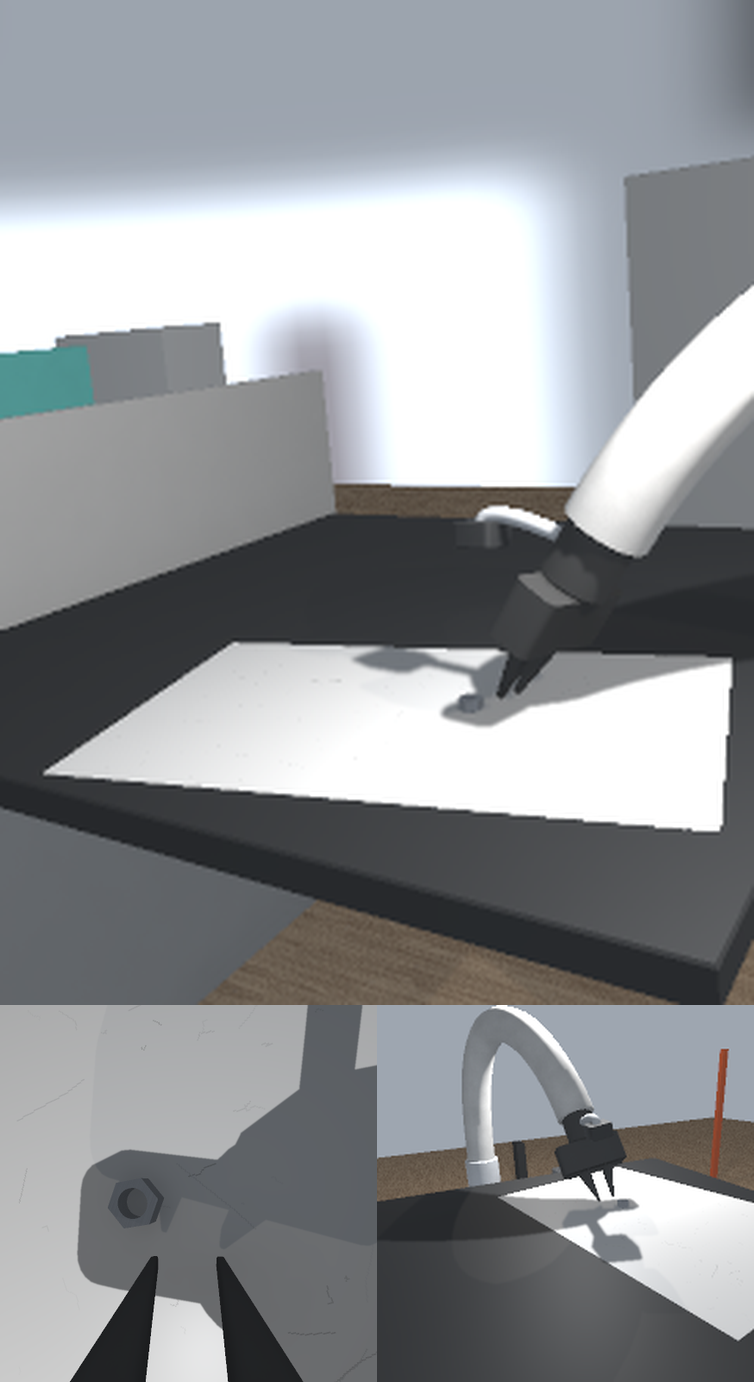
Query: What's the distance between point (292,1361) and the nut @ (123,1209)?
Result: 3.7 inches.
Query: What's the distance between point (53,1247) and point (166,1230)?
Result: 2.2 inches.
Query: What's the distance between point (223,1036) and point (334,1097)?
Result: 2.0 inches.
